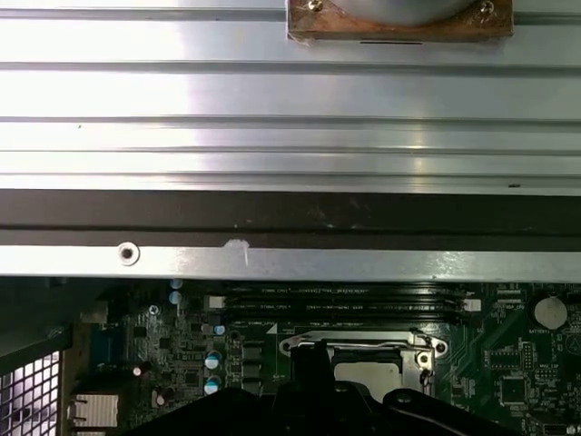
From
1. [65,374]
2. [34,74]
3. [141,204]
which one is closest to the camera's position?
[141,204]

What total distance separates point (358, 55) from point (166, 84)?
13.8 cm

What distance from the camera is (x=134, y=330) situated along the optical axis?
0.719ft

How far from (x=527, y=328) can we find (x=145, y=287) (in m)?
0.238

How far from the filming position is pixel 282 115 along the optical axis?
256 millimetres

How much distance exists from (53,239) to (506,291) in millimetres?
240

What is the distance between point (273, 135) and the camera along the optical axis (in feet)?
0.841

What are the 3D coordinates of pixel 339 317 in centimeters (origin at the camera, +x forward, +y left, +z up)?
(21.9, -3.1, -5.8)

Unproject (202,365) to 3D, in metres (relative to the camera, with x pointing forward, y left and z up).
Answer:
(0.218, 0.052, -0.087)

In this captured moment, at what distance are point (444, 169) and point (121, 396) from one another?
249 millimetres

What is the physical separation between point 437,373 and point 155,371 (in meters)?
0.172

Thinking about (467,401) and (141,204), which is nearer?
(141,204)

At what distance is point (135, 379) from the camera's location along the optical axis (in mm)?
213

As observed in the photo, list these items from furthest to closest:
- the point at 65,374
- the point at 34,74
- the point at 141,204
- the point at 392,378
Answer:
the point at 34,74
the point at 392,378
the point at 65,374
the point at 141,204

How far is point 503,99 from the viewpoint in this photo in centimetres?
25.6

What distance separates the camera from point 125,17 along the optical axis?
10.03 inches

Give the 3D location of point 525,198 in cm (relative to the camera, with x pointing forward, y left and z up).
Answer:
(7.5, -4.9, 0.5)

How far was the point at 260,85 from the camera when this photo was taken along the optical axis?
0.837 feet

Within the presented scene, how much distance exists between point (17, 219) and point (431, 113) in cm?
25.3

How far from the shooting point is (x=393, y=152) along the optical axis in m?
0.257

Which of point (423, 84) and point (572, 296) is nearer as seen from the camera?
point (572, 296)

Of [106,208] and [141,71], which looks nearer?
[106,208]

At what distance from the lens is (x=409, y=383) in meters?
0.212
